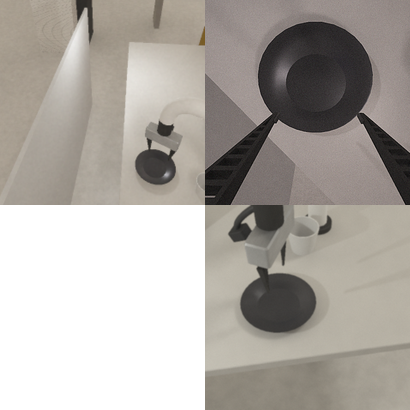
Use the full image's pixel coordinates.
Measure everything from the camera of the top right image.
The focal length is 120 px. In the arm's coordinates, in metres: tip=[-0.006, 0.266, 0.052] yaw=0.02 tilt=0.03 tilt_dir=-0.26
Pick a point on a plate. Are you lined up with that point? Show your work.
Plate: at (315, 77)
Where the gripper would land: (317, 85)
Offset right in the picture ≈ -0.003 m
Offset up in the picture ≈ 0.015 m
Picture right, in the arm's axes = (cos(yaw), sin(yaw)) = (cos(0.02), sin(0.02)) = (1.000, 0.020)
Picture up, in the arm's axes = (-sin(yaw), cos(yaw)) = (-0.020, 1.000)
Move = offset right × picture right + offset up × picture up = -0.003 × (1.000, 0.020) + 0.015 × (-0.020, 1.000) = (-0.003, 0.015) m
Goal = tip + move = (-0.006, 0.266) + (-0.003, 0.015) = (-0.009, 0.281) m
Distance to move = √((-0.003)² + 0.015²) = 0.015 m
Lined up (within 0.02 m)? 0.015 < 0.02, so yes
